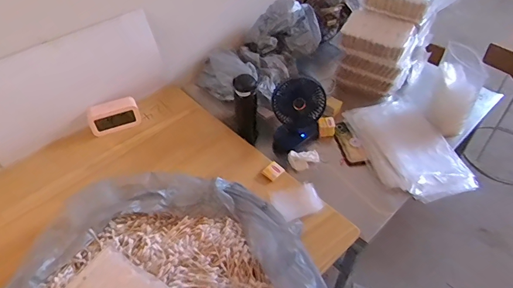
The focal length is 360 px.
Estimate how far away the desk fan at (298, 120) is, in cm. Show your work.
Endpoints: (296, 77), (296, 150)
Physical span ~ 20.7 cm
Span in pixels = 150 - 77 = 73 px
Distance = focal length * physical span / span in pixels = 360 * 20.7 / 73 = 102.1 cm
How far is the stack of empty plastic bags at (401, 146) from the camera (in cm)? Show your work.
Endpoints: (342, 113), (478, 186)
Physical span ~ 43.7 cm
Span in pixels = sqrt((478 - 342)**2 + (186 - 113)**2) = 154 px
Distance = focal length * physical span / span in pixels = 360 * 43.7 / 154 = 102.2 cm
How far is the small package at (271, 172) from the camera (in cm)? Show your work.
Endpoints: (266, 177), (279, 165)
Physical span ~ 4.7 cm
Span in pixels = sqrt((279 - 266)**2 + (177 - 165)**2) = 18 px
Distance = focal length * physical span / span in pixels = 360 * 4.7 / 18 = 94.0 cm
